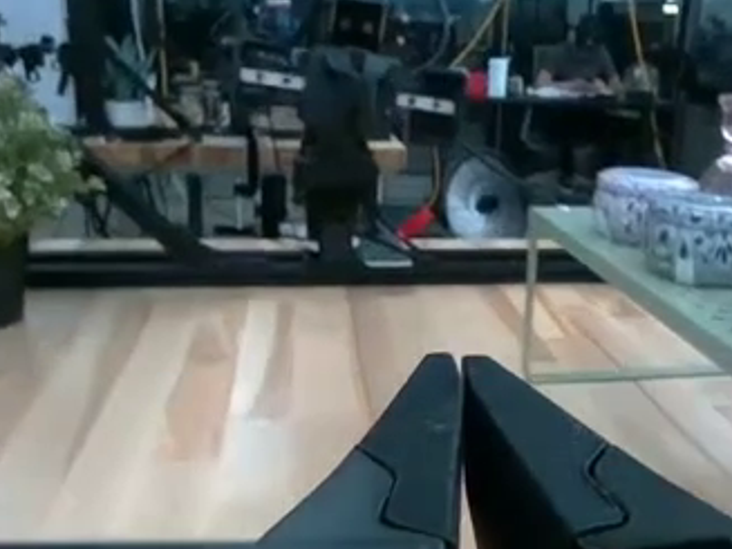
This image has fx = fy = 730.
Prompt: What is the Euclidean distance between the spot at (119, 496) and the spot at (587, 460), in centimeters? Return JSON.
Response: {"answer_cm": 40.2}

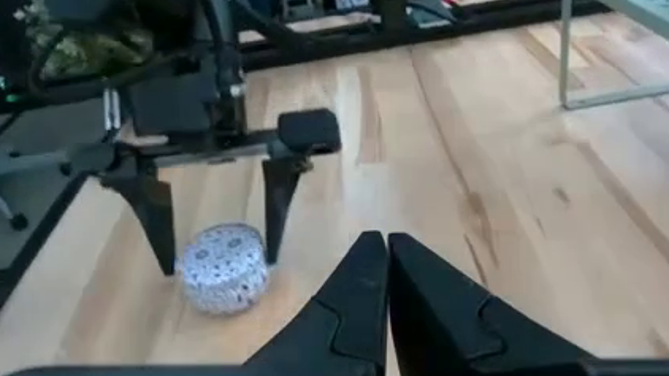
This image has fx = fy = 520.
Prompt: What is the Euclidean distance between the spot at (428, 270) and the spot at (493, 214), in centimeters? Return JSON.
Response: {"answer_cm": 33.5}

